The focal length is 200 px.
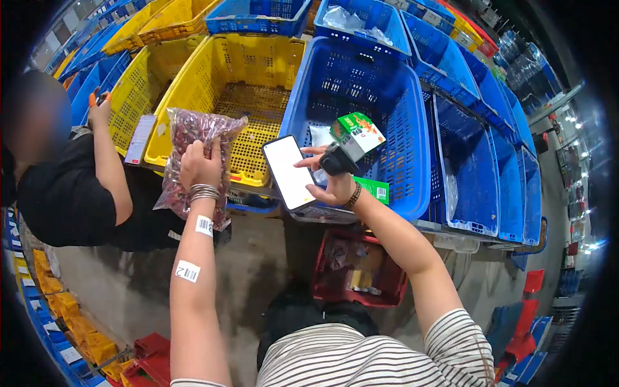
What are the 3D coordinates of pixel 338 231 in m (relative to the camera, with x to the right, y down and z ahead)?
(0.233, 0.260, 1.230)

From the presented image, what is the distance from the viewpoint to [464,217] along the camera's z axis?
0.689 meters

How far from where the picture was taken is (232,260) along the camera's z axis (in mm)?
1282

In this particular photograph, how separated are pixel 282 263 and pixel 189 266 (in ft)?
3.627

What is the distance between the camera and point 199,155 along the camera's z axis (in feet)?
1.109

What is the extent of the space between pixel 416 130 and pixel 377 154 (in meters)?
0.244

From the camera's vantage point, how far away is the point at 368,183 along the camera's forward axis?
1.881 feet

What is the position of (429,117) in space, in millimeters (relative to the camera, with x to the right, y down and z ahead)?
(501, -286, 622)

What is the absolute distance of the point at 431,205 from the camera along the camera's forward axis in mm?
573

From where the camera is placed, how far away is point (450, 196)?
2.602ft

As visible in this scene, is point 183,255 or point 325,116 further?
point 325,116

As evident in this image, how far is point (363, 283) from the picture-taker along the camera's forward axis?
128.1 cm

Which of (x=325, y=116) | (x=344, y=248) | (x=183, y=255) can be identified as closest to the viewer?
(x=183, y=255)

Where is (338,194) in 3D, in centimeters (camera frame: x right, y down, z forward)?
(6.6, 0.7, 35.2)

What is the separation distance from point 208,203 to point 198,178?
0.052 metres

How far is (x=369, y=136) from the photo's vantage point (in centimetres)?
68.9

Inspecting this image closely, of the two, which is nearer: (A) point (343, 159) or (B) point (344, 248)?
(A) point (343, 159)

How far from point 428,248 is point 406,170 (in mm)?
342

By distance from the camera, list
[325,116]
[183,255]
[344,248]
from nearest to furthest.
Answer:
1. [183,255]
2. [325,116]
3. [344,248]

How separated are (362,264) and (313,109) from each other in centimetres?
105.2

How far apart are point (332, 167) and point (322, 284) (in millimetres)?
1185

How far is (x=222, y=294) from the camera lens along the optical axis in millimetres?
1223
